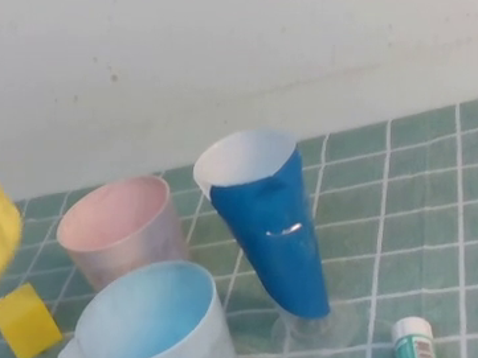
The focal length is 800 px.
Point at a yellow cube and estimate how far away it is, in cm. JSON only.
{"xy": [24, 320], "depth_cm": 52.0}
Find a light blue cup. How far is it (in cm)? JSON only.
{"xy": [154, 340], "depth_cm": 42.4}
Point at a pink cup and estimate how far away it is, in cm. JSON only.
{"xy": [94, 234], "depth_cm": 50.4}
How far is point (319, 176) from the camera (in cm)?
55.5
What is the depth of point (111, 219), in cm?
50.7
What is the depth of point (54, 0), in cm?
59.5
